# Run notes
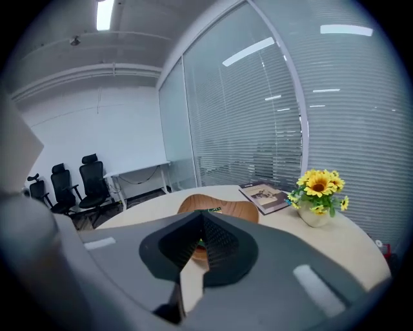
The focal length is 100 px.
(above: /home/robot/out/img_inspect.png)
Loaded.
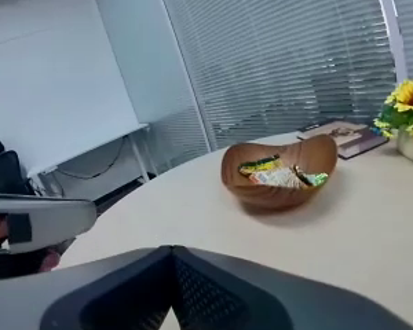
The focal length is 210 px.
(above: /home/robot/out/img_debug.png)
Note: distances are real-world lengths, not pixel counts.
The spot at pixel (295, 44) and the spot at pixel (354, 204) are 70 centimetres apart.
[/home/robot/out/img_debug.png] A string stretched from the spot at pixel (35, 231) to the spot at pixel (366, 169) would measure 56 centimetres.
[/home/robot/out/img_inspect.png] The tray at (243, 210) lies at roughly 28 centimetres from the camera.
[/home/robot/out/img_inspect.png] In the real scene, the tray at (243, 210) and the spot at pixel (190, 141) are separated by 106 centimetres, point to point.
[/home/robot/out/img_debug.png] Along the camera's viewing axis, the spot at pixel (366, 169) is 41 centimetres out.
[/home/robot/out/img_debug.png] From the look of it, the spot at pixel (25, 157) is 162 centimetres from the camera.
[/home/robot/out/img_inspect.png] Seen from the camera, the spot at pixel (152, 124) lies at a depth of 185 centimetres.
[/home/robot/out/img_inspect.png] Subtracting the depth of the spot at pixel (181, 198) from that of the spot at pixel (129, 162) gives 114 centimetres.
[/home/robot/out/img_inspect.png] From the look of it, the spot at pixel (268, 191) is 41 centimetres from the camera.
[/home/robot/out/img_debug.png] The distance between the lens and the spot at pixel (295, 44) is 75 centimetres.
